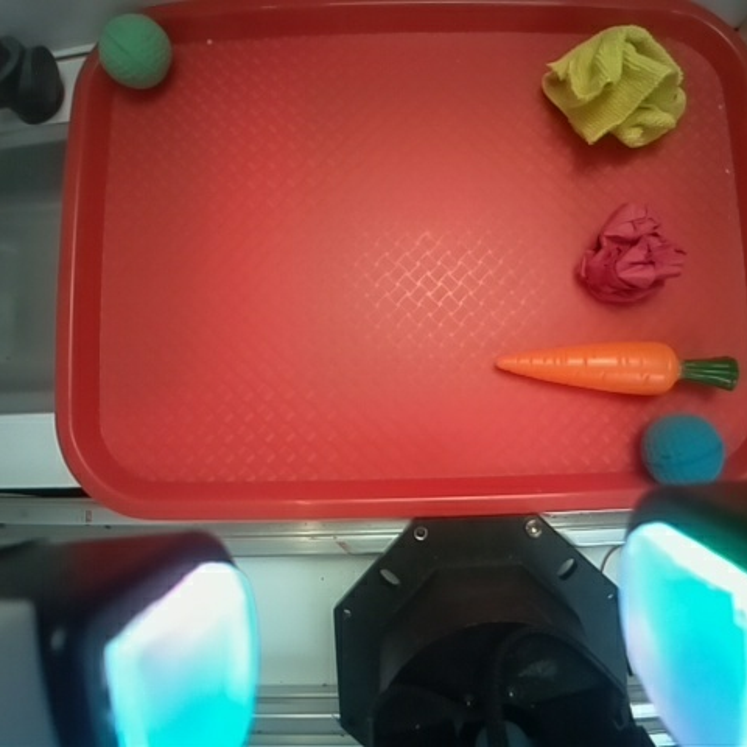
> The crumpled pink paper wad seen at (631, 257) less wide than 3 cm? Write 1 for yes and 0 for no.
0
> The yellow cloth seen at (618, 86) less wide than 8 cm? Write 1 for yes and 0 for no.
1
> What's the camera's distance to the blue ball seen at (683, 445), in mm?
Close to 249 mm.
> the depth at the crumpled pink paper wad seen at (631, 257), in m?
It's roughly 0.256 m from the lens.
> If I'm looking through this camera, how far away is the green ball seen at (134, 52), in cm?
It's roughly 27.2 cm from the lens.
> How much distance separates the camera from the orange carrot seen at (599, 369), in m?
0.270 m.
